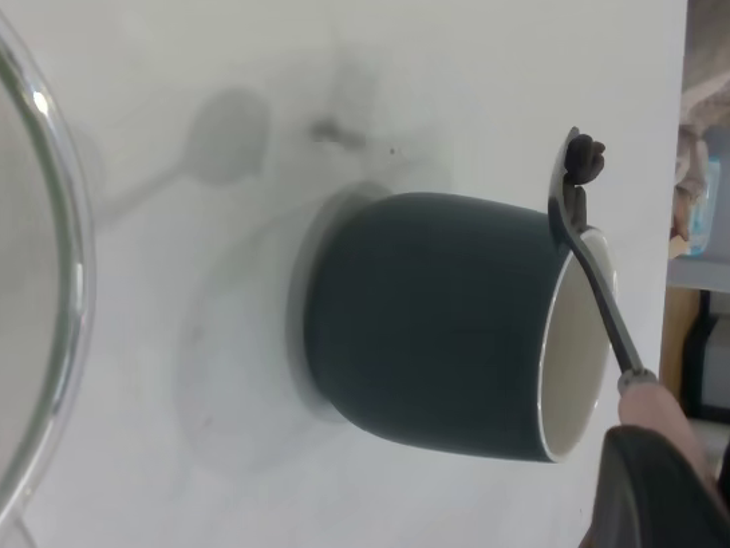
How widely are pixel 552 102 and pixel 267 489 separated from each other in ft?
0.998

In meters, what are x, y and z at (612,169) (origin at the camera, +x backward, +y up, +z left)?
(-0.616, 0.078, -0.185)

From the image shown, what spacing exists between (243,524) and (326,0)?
183 mm

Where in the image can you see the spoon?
(594, 279)

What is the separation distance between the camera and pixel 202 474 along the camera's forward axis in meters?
0.261

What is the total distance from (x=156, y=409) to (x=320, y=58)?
13.3 cm

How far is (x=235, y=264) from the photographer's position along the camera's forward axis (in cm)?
26.2

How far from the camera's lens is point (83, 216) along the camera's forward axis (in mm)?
211

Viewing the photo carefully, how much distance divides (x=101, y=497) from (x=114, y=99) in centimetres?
10.7

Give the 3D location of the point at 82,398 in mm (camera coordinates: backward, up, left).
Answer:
(-216, -33, 74)

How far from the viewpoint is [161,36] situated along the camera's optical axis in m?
0.226

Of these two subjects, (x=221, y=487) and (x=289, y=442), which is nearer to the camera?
(x=221, y=487)

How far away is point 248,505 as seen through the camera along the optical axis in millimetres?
283

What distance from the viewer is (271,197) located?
0.897ft

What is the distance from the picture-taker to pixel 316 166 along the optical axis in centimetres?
29.3

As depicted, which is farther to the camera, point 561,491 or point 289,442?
point 561,491

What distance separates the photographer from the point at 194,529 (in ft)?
0.855

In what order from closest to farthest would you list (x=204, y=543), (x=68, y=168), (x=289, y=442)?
(x=68, y=168)
(x=204, y=543)
(x=289, y=442)
